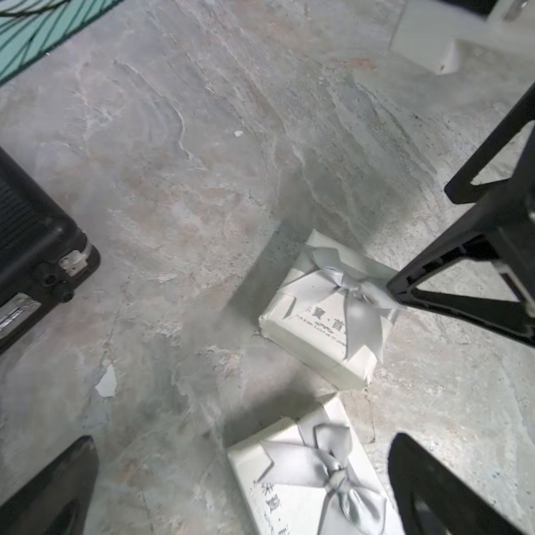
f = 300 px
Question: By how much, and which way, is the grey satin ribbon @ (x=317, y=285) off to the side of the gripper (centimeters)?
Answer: right 4.8 centimeters

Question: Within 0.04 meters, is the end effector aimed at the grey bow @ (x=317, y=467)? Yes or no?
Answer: no

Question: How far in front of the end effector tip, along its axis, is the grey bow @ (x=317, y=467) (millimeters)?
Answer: 40 millimeters

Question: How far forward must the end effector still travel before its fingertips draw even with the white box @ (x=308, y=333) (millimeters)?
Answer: 84 millimeters

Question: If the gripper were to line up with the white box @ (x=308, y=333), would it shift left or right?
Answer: right

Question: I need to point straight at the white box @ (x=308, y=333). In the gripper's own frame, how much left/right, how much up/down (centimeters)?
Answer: right 4.0 centimeters and down 2.5 centimeters

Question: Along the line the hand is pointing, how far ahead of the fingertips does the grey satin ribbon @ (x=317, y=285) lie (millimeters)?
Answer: 105 millimeters

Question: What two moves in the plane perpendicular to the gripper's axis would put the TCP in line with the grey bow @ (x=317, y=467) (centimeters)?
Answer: right 4.1 centimeters and down 7.6 centimeters

